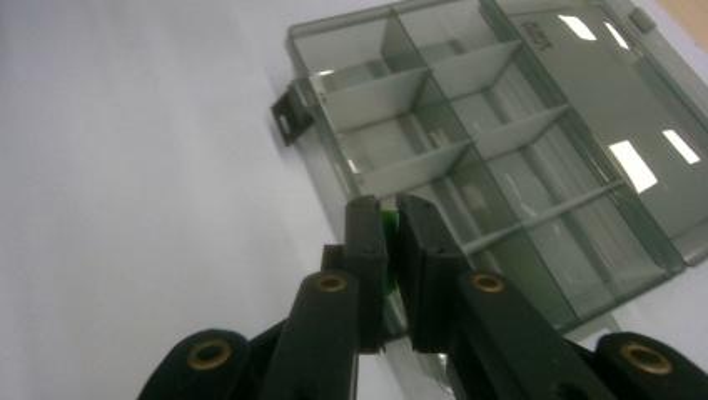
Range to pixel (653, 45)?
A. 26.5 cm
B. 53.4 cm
A
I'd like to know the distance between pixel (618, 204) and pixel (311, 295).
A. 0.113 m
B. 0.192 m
B
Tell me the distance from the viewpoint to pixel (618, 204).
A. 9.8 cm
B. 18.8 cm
B
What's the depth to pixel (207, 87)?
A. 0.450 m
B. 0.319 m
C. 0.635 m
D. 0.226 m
D
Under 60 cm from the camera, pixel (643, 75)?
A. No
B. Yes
B
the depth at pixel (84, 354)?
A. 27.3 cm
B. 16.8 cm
B
